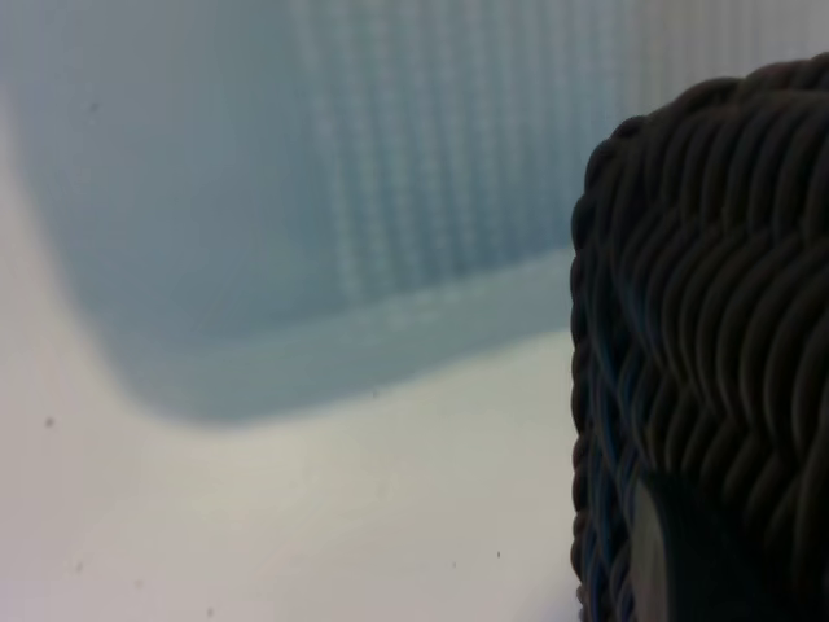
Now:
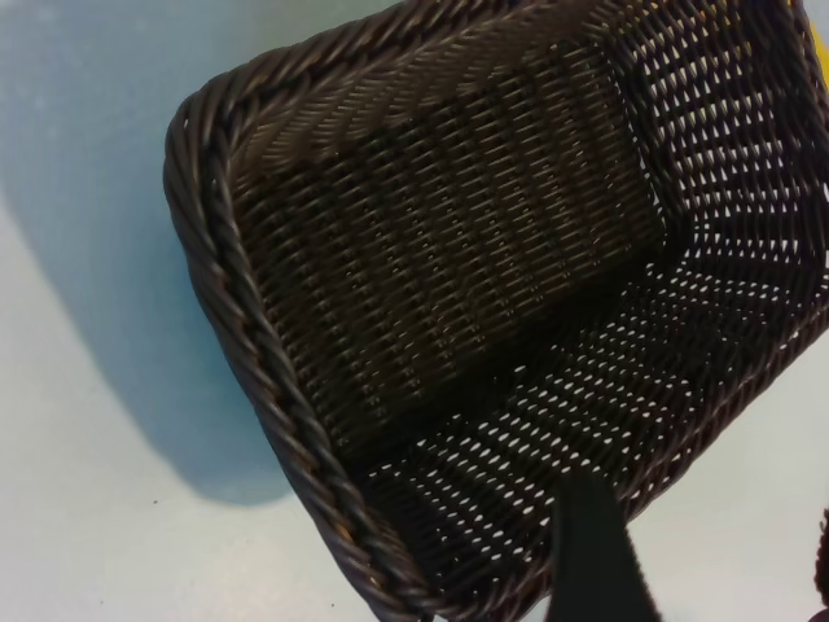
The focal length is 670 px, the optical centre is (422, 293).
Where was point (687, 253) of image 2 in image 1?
out of view
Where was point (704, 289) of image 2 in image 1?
out of view
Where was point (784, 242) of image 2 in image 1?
out of view
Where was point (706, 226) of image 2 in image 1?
out of view
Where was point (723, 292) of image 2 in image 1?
out of view
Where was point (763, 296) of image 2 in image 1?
out of view
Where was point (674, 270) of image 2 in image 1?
out of view
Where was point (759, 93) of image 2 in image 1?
out of view
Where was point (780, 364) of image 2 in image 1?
out of view
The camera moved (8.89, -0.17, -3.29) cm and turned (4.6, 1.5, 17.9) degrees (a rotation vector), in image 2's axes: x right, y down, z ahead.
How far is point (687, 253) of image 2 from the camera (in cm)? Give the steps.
In image 1: out of view, so can't triangulate
Estimated depth ≈ 44.0 cm
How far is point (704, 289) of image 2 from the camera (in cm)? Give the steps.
In image 1: out of view, so can't triangulate
Estimated depth ≈ 41.4 cm
